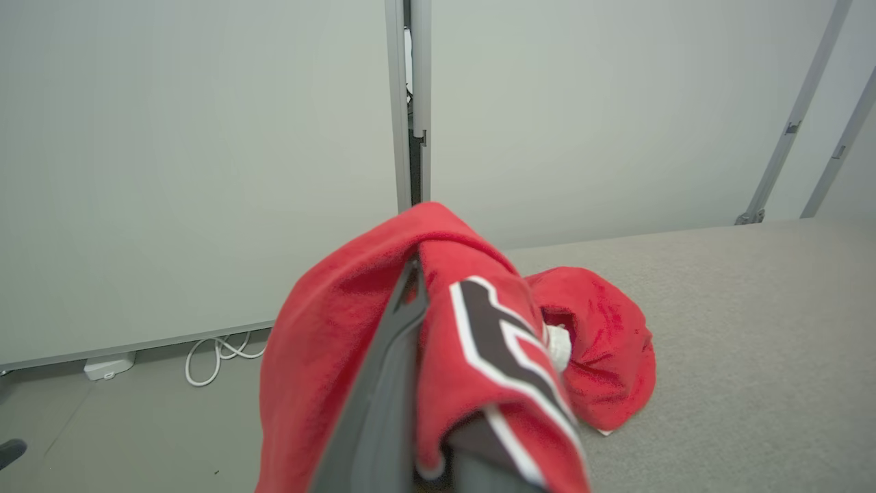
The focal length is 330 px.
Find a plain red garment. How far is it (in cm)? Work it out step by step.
Location: (601, 357)
Edge pixels: (574, 268), (630, 417)
Apparent size = √((630 - 574)² + (417 - 268)²) = 159 px
Real size ≈ 12.8 cm
Depth = focal length · real size / apparent size = 330 · 12.8 / 159 = 26.6 cm
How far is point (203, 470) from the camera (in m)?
0.57
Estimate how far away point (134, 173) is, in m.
0.57
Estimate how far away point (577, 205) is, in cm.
85.5
